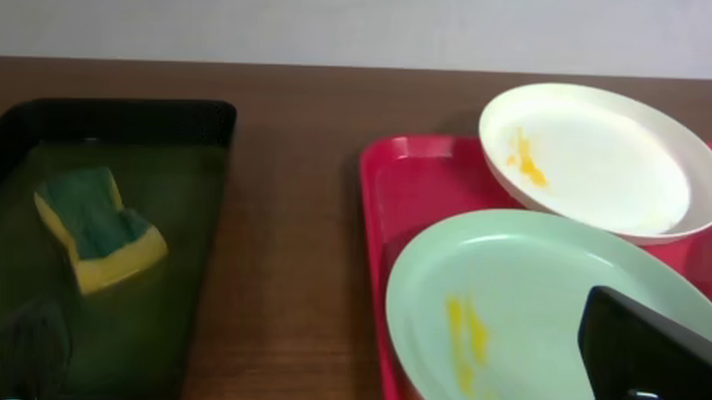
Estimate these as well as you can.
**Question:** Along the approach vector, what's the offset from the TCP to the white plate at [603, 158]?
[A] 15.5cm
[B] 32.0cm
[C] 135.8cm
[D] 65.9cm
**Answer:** [B]

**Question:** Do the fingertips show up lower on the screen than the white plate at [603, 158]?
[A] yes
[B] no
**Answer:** [A]

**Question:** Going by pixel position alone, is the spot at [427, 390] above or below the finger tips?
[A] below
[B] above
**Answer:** [A]

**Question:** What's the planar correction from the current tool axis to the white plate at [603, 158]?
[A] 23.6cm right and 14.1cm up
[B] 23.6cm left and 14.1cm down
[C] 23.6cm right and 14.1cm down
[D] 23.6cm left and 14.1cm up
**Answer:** [C]

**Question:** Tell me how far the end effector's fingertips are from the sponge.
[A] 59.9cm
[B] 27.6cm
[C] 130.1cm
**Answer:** [B]

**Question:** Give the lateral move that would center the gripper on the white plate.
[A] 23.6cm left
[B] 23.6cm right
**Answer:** [B]

